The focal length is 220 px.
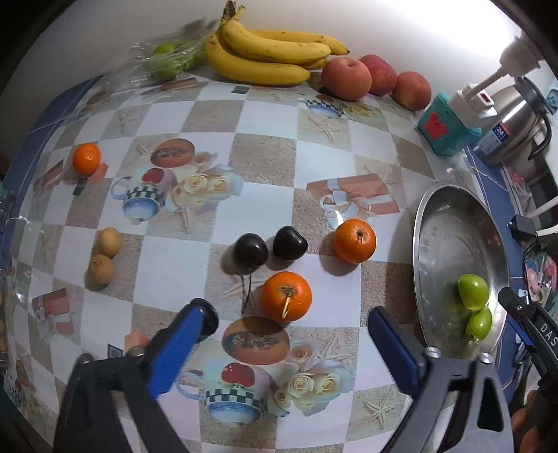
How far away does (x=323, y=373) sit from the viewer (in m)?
0.154

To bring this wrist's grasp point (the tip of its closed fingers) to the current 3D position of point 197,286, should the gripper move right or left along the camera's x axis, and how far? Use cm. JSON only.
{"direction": "left", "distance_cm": 6.8}

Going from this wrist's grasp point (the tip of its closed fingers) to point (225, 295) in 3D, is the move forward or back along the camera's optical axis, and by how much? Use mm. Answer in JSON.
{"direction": "forward", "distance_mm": 32}

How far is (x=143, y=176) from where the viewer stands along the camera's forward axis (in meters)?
0.180

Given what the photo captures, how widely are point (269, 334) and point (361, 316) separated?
8.1 cm

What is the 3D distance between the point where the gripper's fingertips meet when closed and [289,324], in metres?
0.044

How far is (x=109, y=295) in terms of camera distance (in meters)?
0.145

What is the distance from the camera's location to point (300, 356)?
157mm

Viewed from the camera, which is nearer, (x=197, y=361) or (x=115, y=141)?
(x=197, y=361)

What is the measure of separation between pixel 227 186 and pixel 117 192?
12.5cm

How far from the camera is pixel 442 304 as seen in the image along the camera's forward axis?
0.614ft

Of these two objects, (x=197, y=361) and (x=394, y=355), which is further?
(x=197, y=361)

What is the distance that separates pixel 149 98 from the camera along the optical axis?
0.689 feet

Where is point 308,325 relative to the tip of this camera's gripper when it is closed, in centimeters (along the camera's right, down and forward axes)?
(2.1, 3.0, 3.4)

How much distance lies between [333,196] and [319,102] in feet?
0.490

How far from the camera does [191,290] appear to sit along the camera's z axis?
16.0cm

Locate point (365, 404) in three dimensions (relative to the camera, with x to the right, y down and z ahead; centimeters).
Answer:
(7.7, 14.8, 14.8)

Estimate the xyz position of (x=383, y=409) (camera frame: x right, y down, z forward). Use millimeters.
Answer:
(100, 161, 147)

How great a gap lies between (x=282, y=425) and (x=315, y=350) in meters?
0.077

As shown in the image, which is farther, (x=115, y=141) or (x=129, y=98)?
(x=129, y=98)

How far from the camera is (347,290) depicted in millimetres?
177

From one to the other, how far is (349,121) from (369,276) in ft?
0.648

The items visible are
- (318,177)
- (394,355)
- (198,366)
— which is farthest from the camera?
(318,177)

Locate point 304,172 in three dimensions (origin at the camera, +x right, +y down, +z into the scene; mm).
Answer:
(22, -72, 202)

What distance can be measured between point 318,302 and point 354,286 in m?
0.036

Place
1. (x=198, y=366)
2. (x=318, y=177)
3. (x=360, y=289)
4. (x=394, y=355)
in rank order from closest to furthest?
(x=394, y=355) < (x=198, y=366) < (x=360, y=289) < (x=318, y=177)

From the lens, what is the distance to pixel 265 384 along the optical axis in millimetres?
146
